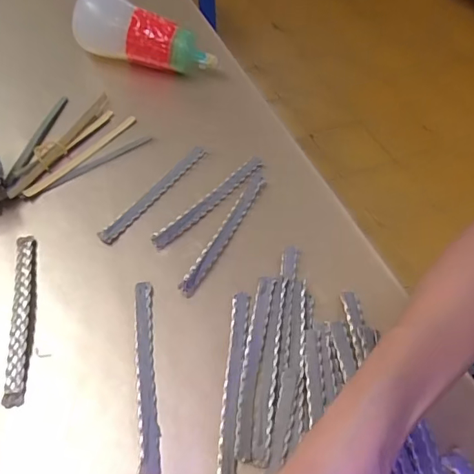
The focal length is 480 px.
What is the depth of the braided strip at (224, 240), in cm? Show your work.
Opposite edges: (262, 174), (182, 294)
True size ≈ 12.5 cm
Size in pixels = √((262 - 182)² + (294 - 174)²) = 144 px
Distance from the camera = focal length · true size / size in pixels = 480 · 12.5 / 144 = 41.7 cm
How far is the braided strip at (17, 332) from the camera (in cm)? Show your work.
Opposite edges: (30, 235), (14, 407)
True size ≈ 13.0 cm
Size in pixels = √((30 - 14)² + (407 - 235)²) = 173 px
Distance from the camera = focal length · true size / size in pixels = 480 · 13.0 / 173 = 36.1 cm
